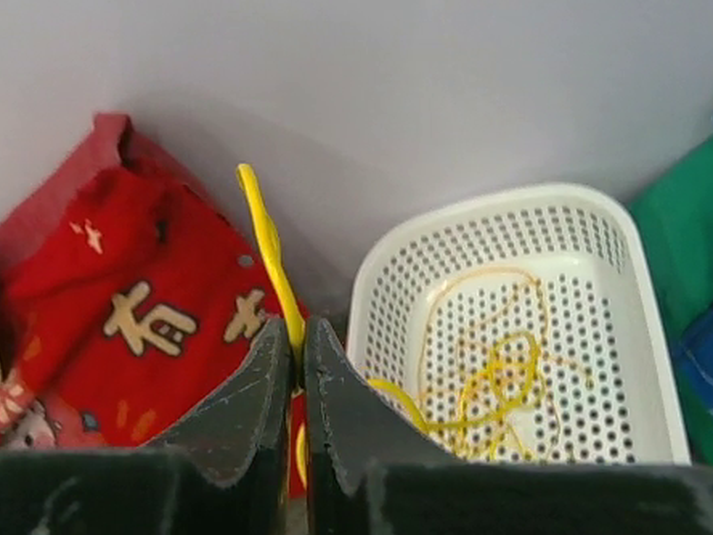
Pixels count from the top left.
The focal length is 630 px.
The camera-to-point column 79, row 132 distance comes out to 481 mm.
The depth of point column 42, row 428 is 513 mm.
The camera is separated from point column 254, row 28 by 407 mm.
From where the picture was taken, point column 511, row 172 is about 543 mm away.
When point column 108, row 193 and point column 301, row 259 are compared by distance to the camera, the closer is point column 108, row 193.
